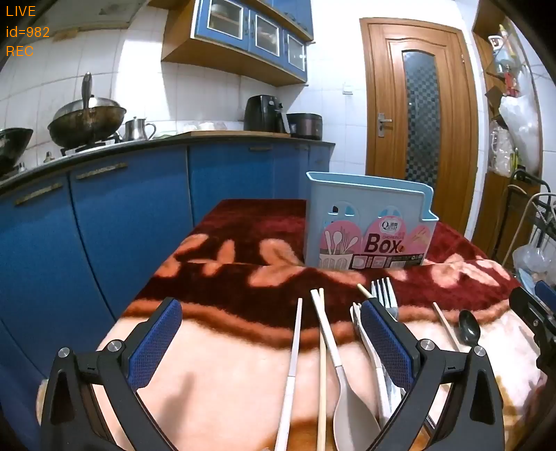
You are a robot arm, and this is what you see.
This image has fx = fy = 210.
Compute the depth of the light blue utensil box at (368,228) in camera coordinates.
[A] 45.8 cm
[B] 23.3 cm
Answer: B
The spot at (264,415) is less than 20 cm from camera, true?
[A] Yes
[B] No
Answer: A
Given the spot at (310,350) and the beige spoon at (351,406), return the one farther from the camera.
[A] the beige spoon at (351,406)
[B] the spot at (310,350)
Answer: B
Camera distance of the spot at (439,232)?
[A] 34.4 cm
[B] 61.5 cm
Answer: A
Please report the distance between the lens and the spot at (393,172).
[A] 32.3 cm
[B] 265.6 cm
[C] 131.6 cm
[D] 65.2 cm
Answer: C
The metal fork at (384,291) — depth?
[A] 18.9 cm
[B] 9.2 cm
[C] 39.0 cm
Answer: A
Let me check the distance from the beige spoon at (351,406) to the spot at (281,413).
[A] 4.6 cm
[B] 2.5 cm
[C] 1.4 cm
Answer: A
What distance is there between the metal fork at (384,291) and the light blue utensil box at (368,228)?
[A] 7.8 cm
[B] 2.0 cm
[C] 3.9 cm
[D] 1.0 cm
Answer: A
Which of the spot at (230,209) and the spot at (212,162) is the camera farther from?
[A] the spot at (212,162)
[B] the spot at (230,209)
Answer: A
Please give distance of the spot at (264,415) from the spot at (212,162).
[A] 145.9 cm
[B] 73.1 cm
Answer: B
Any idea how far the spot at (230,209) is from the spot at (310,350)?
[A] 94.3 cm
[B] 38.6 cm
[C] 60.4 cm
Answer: B
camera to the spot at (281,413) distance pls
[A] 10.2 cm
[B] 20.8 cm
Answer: A
